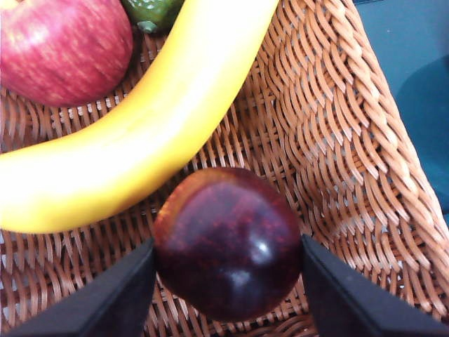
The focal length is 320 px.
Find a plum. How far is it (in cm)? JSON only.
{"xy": [229, 242], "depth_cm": 10.0}
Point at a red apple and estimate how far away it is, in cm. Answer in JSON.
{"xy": [66, 48], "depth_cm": 12.9}
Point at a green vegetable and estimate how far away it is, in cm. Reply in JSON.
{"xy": [151, 13], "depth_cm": 15.8}
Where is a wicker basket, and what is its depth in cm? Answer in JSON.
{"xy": [336, 140], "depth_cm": 14.9}
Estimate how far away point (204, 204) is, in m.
0.106
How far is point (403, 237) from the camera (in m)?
0.128
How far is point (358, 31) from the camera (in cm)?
13.9
